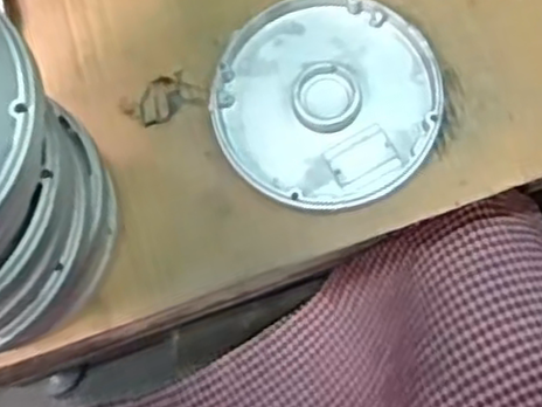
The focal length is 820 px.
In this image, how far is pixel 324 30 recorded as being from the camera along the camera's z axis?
1.725 ft

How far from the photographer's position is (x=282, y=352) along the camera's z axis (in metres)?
0.760

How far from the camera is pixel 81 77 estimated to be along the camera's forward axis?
0.539 meters

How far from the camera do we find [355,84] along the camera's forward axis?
1.679 ft

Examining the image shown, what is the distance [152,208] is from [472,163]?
200 millimetres

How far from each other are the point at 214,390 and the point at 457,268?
0.819ft

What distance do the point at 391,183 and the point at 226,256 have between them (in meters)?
0.110

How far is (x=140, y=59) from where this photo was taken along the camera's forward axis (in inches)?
21.30

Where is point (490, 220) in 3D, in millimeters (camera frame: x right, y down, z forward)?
(172, 13, 640)

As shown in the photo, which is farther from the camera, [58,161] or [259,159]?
[259,159]

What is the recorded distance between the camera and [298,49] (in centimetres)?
52.5

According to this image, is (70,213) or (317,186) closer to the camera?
(70,213)

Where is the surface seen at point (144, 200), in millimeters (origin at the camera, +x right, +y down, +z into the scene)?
(-78, -3, 522)

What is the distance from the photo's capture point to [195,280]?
0.507 m

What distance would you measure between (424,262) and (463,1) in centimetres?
21.4

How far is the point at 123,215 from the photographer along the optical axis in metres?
0.522

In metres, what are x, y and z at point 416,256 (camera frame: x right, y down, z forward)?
(0.116, 0.041, 0.657)

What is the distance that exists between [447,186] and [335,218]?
71mm

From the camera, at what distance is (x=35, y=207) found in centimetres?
37.8

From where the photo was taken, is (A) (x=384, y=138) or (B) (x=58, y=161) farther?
(A) (x=384, y=138)

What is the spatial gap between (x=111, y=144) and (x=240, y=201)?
3.56 inches
